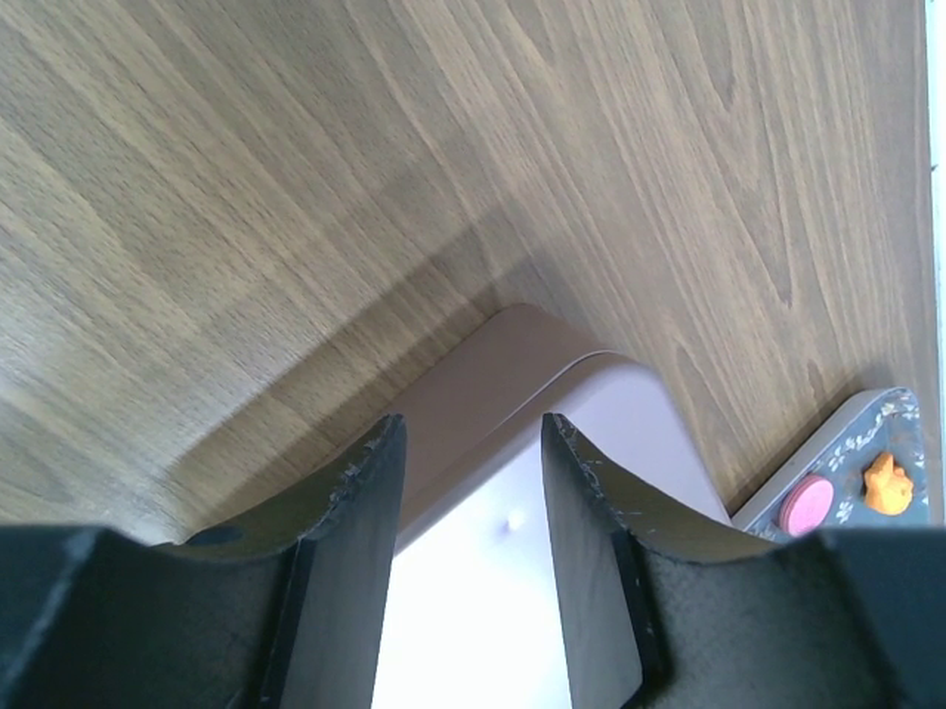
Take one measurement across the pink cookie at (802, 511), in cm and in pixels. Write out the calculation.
Real size: about 4.3 cm
Opposite edges: (788, 533), (824, 479)
Size in the image = sqrt((824 - 788)^2 + (533 - 479)^2) = 65 px
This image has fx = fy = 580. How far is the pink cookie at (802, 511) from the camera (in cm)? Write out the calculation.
Distance = focal length * real size / size in the image = 580 * 4.3 / 65 = 38.4 cm
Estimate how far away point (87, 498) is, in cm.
18.3
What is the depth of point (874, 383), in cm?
38.9
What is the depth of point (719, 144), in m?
0.249
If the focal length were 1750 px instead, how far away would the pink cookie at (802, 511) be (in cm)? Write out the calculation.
Distance = focal length * real size / size in the image = 1750 * 4.3 / 65 = 115.8 cm
